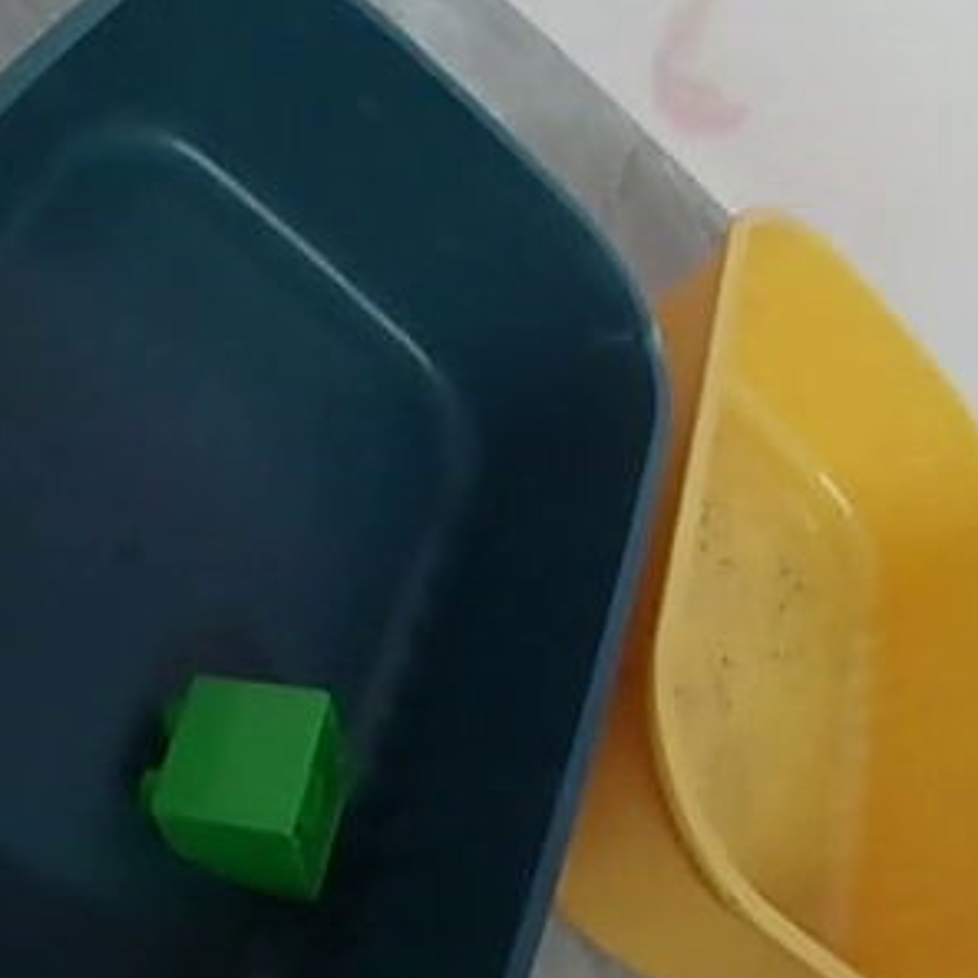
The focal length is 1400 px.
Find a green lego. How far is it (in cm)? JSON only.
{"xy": [246, 794], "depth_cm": 25.5}
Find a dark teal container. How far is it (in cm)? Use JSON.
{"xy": [216, 361], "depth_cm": 32.2}
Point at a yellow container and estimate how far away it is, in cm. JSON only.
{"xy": [804, 814], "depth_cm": 41.6}
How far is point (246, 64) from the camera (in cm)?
31.6
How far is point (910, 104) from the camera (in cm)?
49.0
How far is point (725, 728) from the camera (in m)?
0.404
